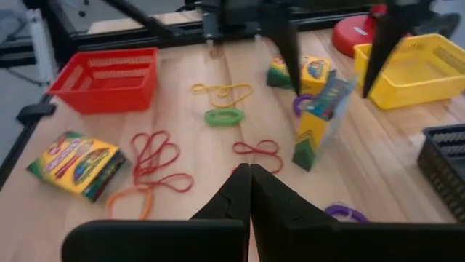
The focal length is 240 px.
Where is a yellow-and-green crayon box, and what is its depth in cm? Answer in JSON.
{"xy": [78, 164], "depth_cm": 29.8}
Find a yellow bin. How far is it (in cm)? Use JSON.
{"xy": [401, 88], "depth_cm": 32.3}
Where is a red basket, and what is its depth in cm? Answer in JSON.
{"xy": [105, 83], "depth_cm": 44.6}
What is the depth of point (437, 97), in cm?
36.2
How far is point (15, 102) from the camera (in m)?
0.464
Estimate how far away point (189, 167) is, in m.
0.320
